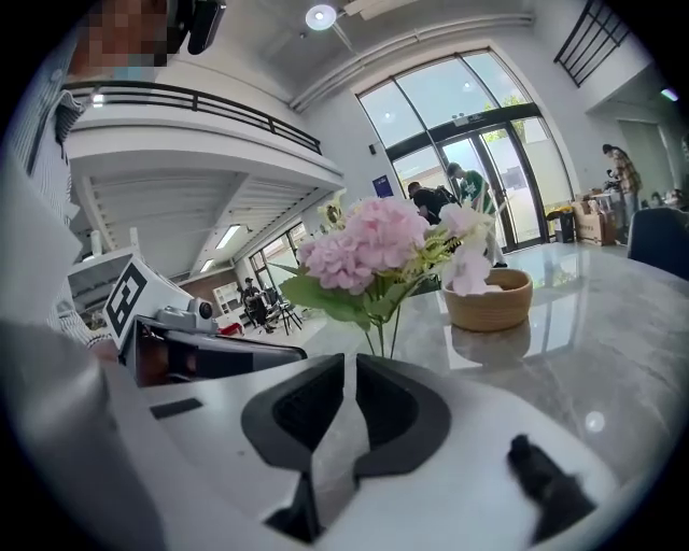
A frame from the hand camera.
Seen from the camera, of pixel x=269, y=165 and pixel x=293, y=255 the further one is pixel x=293, y=255.
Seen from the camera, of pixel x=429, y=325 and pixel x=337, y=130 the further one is pixel x=337, y=130.
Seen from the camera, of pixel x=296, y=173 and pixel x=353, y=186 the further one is pixel x=353, y=186.
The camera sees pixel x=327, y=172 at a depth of 2.81 metres.
